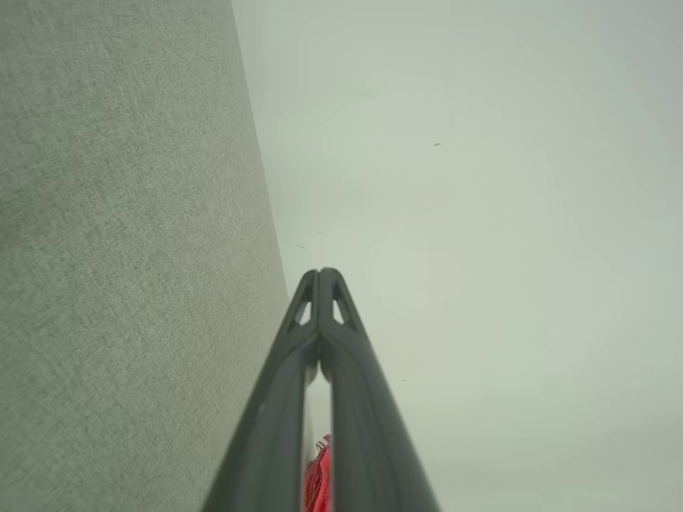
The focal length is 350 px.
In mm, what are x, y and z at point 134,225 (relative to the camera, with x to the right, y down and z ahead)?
(-108, -16, 173)

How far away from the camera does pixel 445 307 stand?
2.408 ft

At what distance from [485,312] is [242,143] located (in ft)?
1.985

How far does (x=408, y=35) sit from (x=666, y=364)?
87.8cm

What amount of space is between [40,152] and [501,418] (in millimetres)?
1024

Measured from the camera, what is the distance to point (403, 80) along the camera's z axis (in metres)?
0.514

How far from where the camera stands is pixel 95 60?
14.7 centimetres

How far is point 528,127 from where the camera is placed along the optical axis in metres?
0.547

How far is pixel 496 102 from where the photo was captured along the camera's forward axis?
53.0cm

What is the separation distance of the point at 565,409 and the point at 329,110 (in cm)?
88.0

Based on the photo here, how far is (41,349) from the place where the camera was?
0.410 feet

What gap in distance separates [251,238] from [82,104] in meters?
0.212

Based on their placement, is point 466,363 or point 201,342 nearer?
point 201,342

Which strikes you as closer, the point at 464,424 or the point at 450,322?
the point at 450,322

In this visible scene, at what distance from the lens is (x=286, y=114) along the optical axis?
538mm

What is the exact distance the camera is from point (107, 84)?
15.4 cm

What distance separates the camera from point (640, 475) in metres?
0.986

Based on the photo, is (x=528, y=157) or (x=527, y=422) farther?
(x=527, y=422)

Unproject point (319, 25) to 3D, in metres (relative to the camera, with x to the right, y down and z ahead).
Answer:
(-0.030, -0.324, 0.475)

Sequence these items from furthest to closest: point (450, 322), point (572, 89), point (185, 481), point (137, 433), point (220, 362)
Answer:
point (450, 322), point (572, 89), point (220, 362), point (185, 481), point (137, 433)

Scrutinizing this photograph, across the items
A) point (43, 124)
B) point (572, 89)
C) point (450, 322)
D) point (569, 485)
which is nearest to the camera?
point (43, 124)

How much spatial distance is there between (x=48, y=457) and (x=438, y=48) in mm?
584

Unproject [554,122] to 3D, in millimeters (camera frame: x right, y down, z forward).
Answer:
(324, -203, 541)
